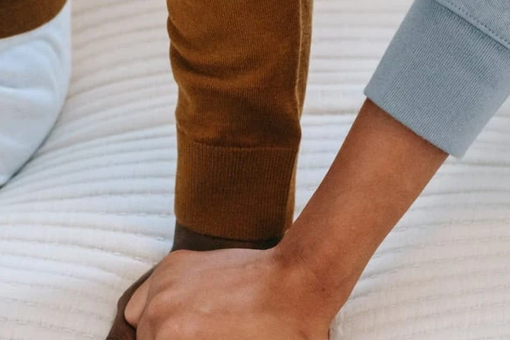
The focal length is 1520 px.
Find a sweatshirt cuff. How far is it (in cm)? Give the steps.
Location: (444, 76)
Opposite edges: (394, 35), (493, 114)
Size in pixels = sqrt((493 - 394)**2 + (114 - 35)**2) = 127 px
Actual size ~ 8.5 cm
Depth = focal length * actual size / size in pixels = 1520 * 8.5 / 127 = 101.7 cm
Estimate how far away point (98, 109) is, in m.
1.373
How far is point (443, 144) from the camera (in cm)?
103.0
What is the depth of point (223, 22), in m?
1.075
